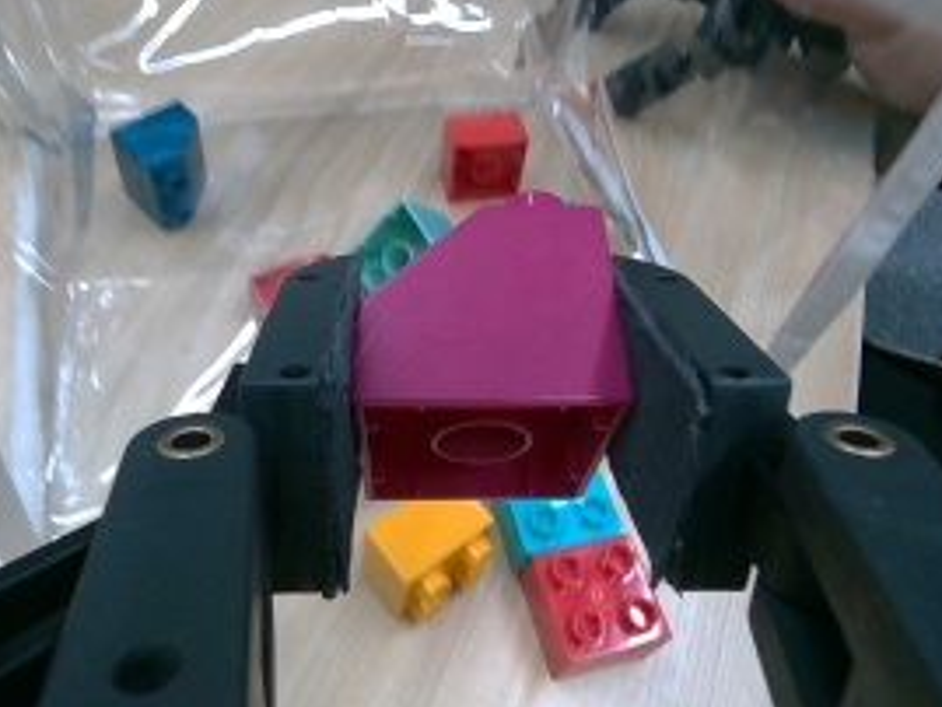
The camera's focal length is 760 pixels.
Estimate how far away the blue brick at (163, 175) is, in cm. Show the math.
Real span ≈ 4.2 cm
Edges: (151, 115), (173, 225)
Span in the image = sqrt((173 - 151)^2 + (225 - 115)^2) = 112 px
Distance = focal length * real span / span in the image = 760 * 4.2 / 112 = 28.5 cm
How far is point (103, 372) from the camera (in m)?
0.26
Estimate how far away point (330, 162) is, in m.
0.34
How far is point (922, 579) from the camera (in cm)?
5.8
